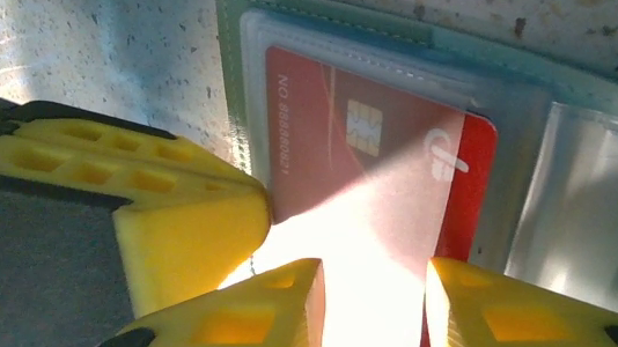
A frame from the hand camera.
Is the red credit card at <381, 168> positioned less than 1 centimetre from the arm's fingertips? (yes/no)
No.
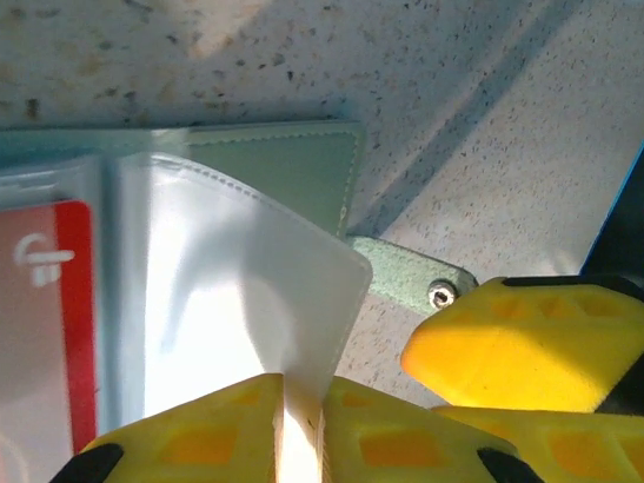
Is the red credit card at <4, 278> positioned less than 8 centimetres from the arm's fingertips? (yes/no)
Yes.
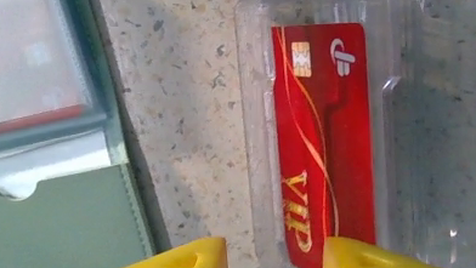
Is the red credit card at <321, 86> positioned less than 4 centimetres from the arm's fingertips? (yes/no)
No.
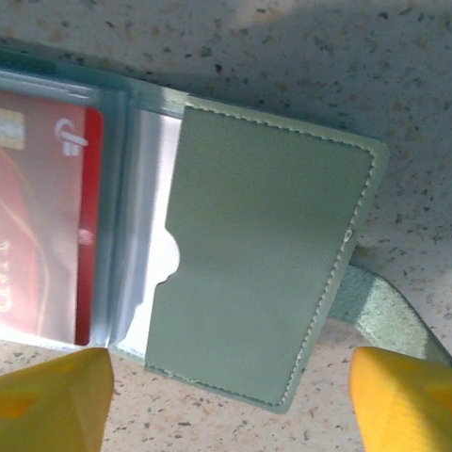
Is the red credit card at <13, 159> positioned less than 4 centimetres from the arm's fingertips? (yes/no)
No.
